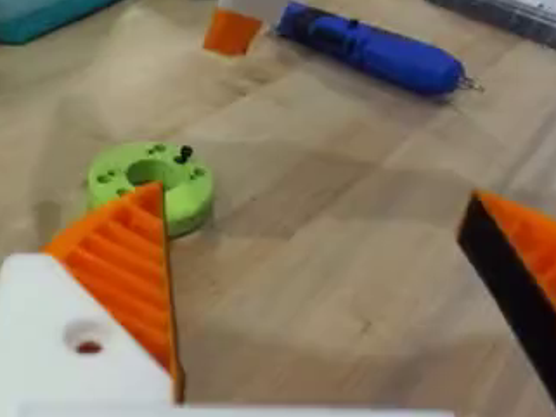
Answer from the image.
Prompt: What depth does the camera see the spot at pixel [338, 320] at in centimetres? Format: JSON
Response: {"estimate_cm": 39.2}

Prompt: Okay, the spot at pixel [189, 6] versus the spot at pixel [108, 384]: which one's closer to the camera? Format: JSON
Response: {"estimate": "spot at pixel [108, 384]"}

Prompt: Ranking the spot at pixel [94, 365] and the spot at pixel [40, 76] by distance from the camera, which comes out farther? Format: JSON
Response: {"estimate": "spot at pixel [40, 76]"}

